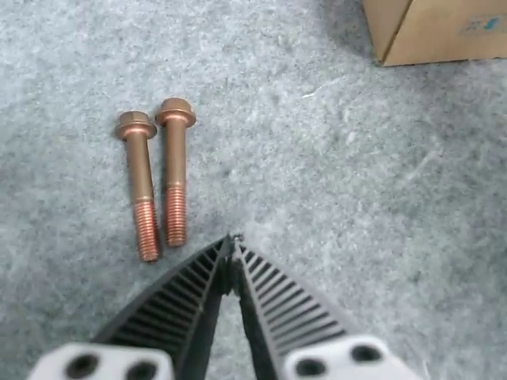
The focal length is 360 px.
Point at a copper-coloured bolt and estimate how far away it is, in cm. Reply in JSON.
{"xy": [177, 116], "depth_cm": 18.0}
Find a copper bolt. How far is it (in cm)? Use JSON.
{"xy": [135, 130], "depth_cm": 17.8}
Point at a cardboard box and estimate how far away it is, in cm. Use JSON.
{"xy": [413, 31], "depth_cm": 17.8}
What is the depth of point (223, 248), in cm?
12.2
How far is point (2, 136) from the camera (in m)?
0.191
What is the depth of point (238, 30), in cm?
21.5
